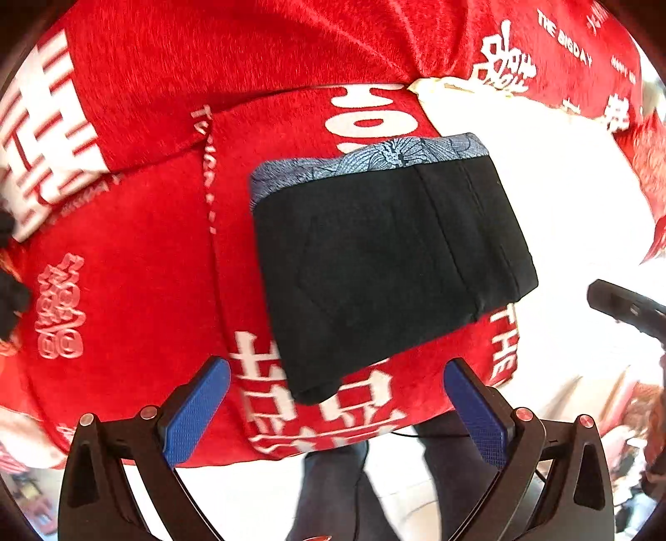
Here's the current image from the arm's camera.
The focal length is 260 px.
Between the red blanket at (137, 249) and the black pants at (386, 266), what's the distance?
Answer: I get 30.7 cm.
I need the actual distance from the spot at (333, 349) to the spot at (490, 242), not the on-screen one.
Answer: approx 18.5 cm
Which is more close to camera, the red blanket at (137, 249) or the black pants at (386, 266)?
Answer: It looks like the black pants is nearer.
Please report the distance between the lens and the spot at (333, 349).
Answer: About 20.8 cm from the camera.
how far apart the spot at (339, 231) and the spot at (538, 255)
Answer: It's about 29.4 cm.
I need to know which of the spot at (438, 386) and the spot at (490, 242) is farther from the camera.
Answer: The spot at (438, 386), I'd say.
